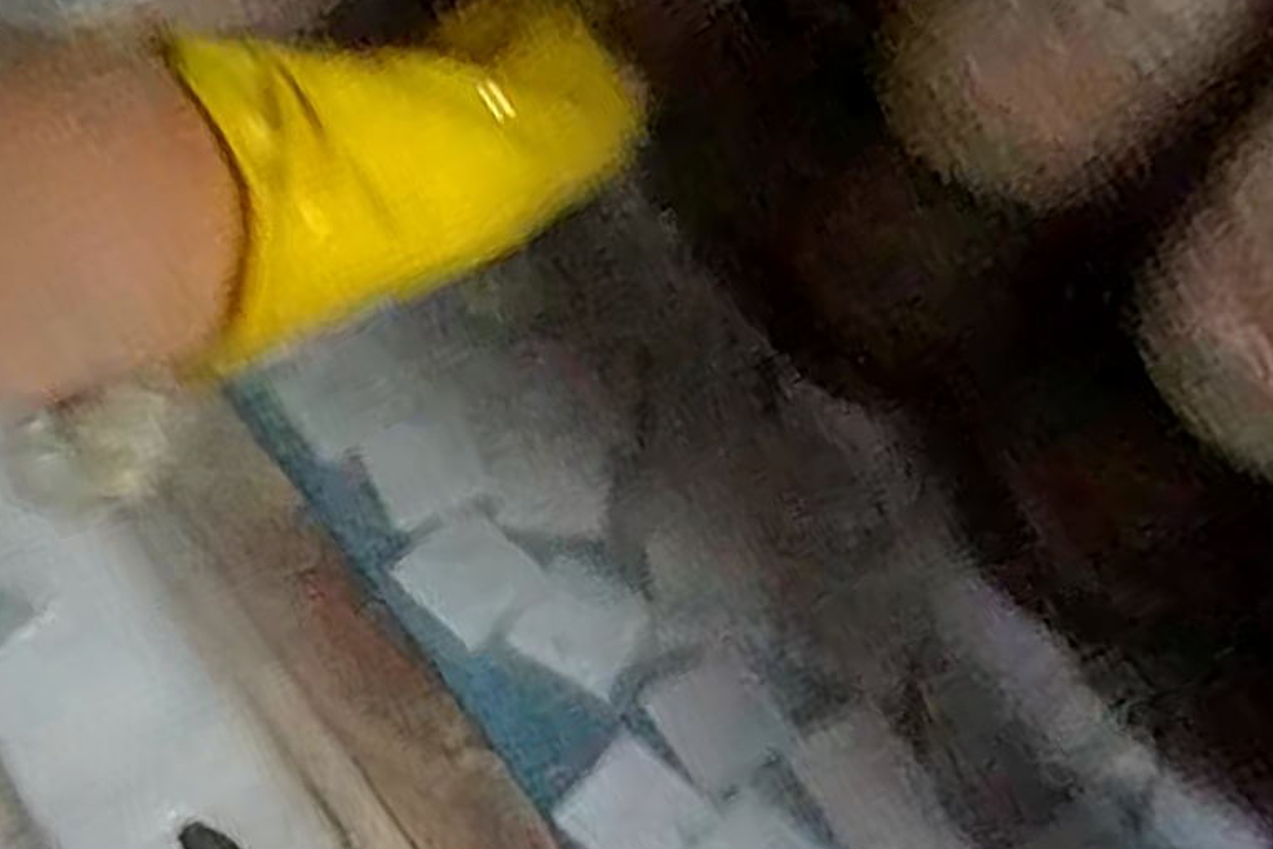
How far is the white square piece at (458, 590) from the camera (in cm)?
55.9
